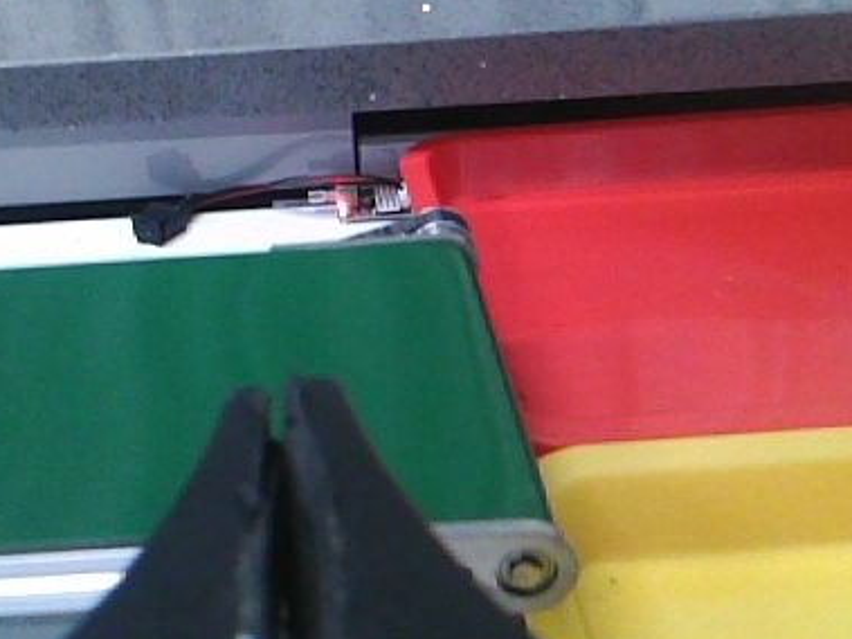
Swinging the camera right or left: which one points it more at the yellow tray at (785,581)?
right
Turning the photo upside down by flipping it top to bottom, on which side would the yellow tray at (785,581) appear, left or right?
right
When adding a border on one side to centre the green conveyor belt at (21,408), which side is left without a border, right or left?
right
